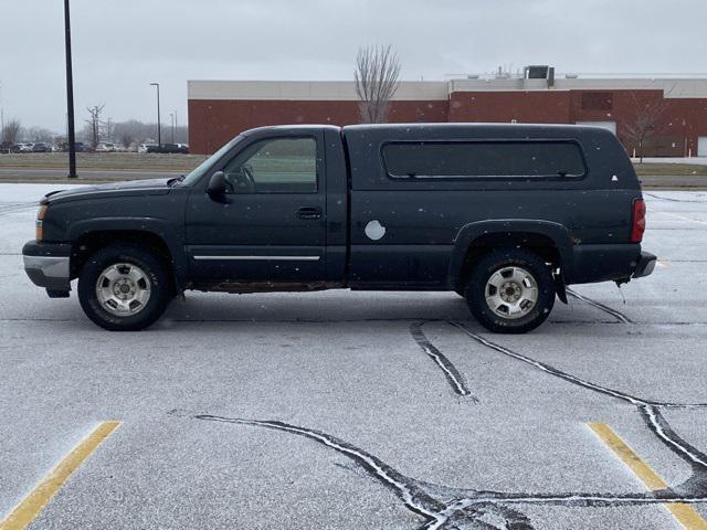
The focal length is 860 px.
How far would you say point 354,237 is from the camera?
7789 mm

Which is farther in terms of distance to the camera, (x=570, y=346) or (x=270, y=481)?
(x=570, y=346)

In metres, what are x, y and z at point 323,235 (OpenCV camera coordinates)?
(-0.27, -0.26, 7.77)

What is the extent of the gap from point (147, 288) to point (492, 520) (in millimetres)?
4807

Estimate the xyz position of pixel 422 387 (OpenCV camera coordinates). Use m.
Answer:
(0.49, 0.86, 6.11)

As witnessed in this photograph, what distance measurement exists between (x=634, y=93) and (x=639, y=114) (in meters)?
4.39

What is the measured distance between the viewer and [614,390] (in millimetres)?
6082

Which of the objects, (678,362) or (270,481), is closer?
(270,481)

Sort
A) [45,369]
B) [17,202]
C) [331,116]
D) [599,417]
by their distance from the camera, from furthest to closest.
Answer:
[331,116] → [17,202] → [45,369] → [599,417]

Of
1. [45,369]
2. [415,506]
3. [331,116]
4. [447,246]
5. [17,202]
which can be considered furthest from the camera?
[331,116]

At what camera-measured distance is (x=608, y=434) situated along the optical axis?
5.10m

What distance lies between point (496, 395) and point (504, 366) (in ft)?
2.90

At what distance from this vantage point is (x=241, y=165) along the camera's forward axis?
7852 millimetres

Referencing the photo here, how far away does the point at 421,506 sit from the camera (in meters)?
4.03

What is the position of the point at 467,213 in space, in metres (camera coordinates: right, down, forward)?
(1.03, -0.46, 7.77)

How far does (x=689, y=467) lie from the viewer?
4.56 meters

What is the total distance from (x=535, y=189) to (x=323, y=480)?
4.29 m

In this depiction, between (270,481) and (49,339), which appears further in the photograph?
(49,339)

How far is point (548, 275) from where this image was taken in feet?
25.7

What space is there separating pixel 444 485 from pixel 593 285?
6.91m

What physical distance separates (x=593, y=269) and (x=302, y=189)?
2752 mm

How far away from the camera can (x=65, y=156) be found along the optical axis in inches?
2347

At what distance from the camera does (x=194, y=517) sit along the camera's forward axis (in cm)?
390
